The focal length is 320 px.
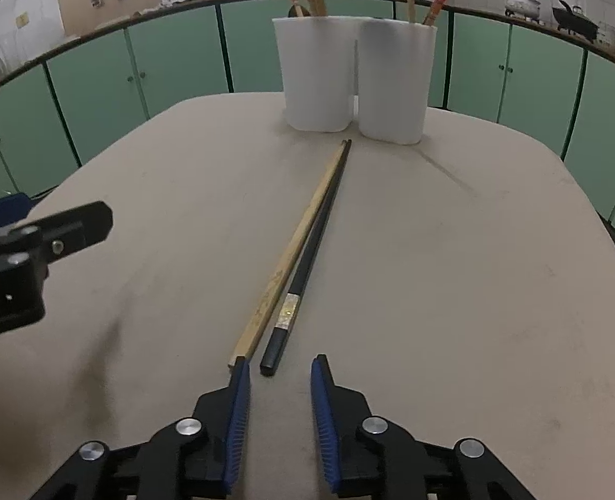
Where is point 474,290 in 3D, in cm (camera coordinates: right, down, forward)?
(9.0, 1.9, 15.6)

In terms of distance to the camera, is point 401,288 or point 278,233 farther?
point 278,233

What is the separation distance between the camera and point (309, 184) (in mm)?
237

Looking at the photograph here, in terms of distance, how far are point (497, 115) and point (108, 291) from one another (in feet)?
6.479

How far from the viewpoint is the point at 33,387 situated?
112 millimetres

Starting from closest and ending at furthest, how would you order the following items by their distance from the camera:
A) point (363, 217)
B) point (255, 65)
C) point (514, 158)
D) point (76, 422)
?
point (76, 422) < point (363, 217) < point (514, 158) < point (255, 65)

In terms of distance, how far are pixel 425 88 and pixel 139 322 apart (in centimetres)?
29.2

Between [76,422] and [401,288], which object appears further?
[401,288]

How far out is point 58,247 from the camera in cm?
8.9

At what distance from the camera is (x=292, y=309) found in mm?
146

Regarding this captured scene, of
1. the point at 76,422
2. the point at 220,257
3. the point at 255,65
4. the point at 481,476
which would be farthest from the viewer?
the point at 255,65

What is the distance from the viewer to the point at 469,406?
4.31 inches

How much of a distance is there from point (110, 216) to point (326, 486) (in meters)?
0.138

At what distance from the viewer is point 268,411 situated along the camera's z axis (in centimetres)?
11.3

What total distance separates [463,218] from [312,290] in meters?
0.122

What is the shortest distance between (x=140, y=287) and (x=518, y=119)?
6.137ft

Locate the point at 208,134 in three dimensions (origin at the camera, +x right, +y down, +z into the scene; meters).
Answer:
(-0.108, -0.132, 0.337)

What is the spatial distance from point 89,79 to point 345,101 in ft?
4.939

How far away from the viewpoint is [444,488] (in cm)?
5.9

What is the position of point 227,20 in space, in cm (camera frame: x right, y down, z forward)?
(-34.2, -109.3, 120.4)

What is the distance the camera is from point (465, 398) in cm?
11.3

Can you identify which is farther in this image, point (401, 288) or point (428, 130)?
point (428, 130)

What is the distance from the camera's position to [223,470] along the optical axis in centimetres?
6.0
